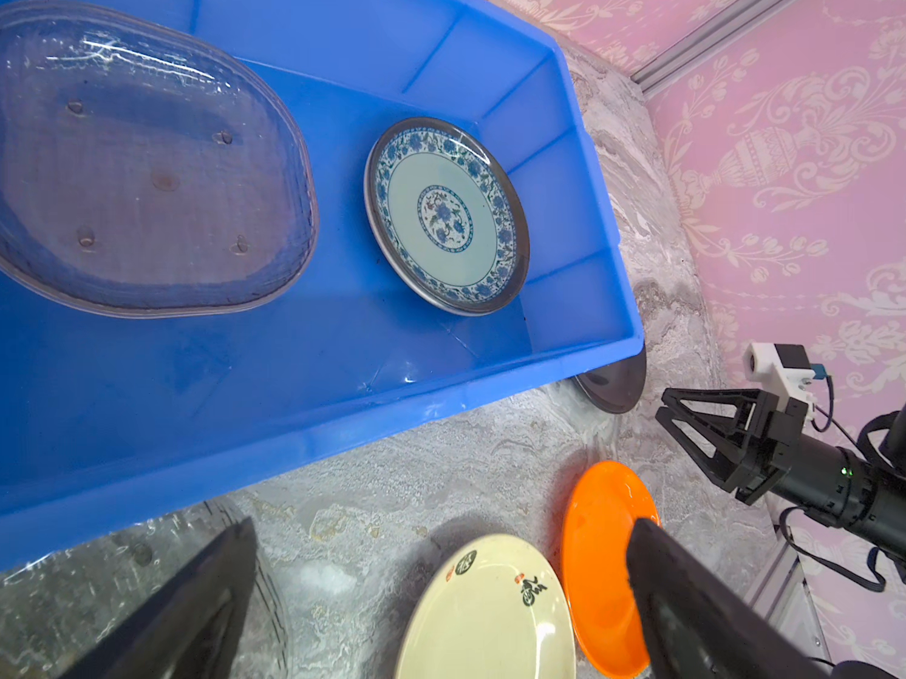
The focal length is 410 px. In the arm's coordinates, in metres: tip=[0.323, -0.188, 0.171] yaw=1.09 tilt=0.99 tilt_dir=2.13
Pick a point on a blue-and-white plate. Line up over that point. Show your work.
Blue-and-white plate: pixel (447, 215)
Going straight down, the gripper lands at: (258, 498)
Gap right in the image ≈ 0.110 m
Gap up in the image ≈ 0.189 m
Image right, in the arm's axes = (cos(yaw), sin(yaw)) = (cos(1.09), sin(1.09)) = (0.462, 0.887)
Image up, in the arm's axes = (-sin(yaw), cos(yaw)) = (-0.887, 0.462)
Move = gap right · image right + gap up · image up = 0.110 · (0.462, 0.887) + 0.189 · (-0.887, 0.462) = (-0.117, 0.185) m
New position = tip + move = (0.323, -0.188) + (-0.117, 0.185) = (0.206, -0.003) m
Distance to move = √((-0.117)² + 0.185²) = 0.219 m
Lined up to begin with (within 0.02 m)? 0.219 ≥ 0.02, so no
